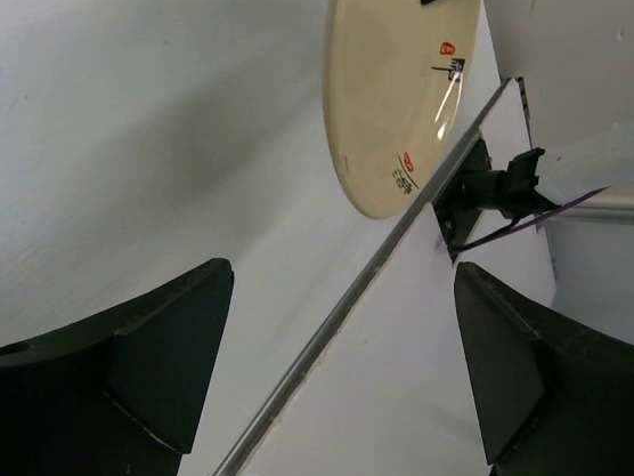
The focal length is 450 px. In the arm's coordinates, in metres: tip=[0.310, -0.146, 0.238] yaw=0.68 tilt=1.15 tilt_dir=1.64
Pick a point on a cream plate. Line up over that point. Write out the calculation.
Cream plate: pixel (399, 55)
Where the gripper would land: (80, 238)
Offset right in the image ~ 0.067 m
Offset up in the image ~ 0.092 m
Image right, in the arm's axes = (cos(yaw), sin(yaw)) = (cos(0.68), sin(0.68)) = (0.778, 0.629)
Image up, in the arm's axes = (-sin(yaw), cos(yaw)) = (-0.629, 0.778)
Move = offset right * image right + offset up * image up = 0.067 * (0.778, 0.629) + 0.092 * (-0.629, 0.778) = (-0.006, 0.114) m
Goal = tip + move = (0.310, -0.146) + (-0.006, 0.114) = (0.304, -0.032) m
Distance to move = sqrt((-0.006)**2 + 0.114**2) = 0.114 m
Lined up before moving (within 0.02 m)? 0.114 >= 0.02, so no
